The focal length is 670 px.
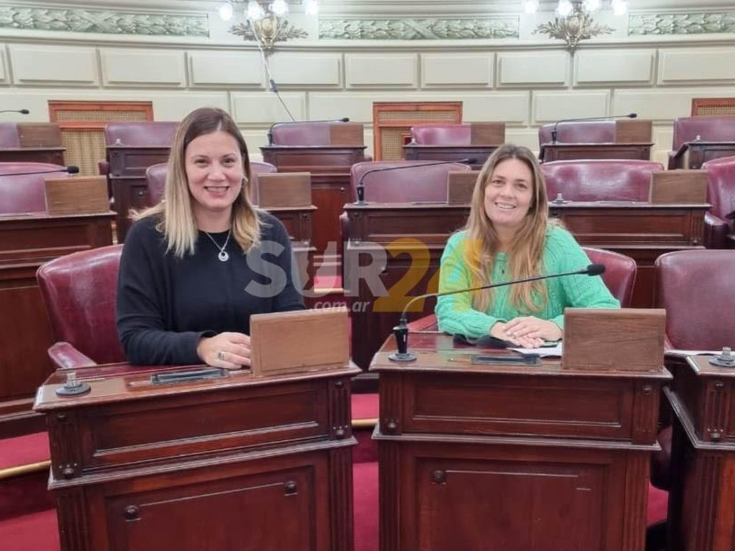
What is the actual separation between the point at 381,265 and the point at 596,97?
4518 millimetres

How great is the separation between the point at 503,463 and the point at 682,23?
19.5ft

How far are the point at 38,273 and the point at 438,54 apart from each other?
5.17 metres

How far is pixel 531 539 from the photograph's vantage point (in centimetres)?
128

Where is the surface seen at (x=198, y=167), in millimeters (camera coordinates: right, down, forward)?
(-358, -228, 1418)

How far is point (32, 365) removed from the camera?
2153mm

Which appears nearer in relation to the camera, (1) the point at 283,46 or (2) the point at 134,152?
(2) the point at 134,152

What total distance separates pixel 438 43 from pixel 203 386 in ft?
18.3

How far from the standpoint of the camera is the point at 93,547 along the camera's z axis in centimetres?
113

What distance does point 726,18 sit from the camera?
5923mm

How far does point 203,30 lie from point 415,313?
4.33 meters

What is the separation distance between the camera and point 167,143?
439cm

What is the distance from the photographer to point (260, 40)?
5925 millimetres

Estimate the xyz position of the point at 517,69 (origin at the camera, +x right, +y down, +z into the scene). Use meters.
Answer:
(1.38, -1.90, 6.16)

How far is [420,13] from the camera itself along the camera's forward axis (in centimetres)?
606

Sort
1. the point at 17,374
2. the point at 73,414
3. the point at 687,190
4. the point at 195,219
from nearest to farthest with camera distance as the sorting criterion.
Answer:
the point at 73,414 < the point at 195,219 < the point at 17,374 < the point at 687,190

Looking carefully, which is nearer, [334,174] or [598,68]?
[334,174]

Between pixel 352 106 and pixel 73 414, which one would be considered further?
pixel 352 106

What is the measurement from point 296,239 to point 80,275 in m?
1.15

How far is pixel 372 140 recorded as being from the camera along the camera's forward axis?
6324 mm

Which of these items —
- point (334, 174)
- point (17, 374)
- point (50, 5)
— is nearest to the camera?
point (17, 374)

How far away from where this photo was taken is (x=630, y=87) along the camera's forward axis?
6177mm

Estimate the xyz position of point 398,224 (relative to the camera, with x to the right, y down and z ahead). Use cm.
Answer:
(12, -20, 258)
